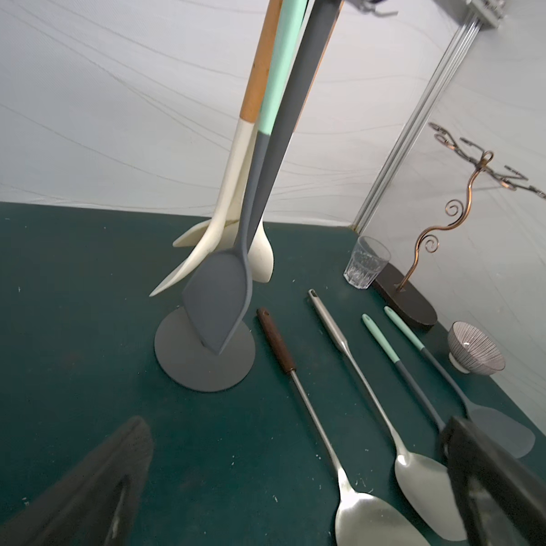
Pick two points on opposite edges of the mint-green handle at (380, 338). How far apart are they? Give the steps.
Real size ≈ 10.3 cm
Edge pixels: (363, 314), (397, 361)
Size in the image = √((397 - 363)² + (361 - 314)²) = 58 px
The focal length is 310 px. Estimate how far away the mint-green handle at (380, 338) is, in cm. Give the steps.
Distance from the camera = focal length · real size / size in the image = 310 · 10.3 / 58 = 55.1 cm
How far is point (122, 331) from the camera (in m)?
0.392
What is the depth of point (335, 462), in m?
0.371
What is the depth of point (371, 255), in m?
0.649
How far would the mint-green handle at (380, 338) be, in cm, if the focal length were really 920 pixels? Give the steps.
Distance from the camera = focal length · real size / size in the image = 920 · 10.3 / 58 = 163.4 cm
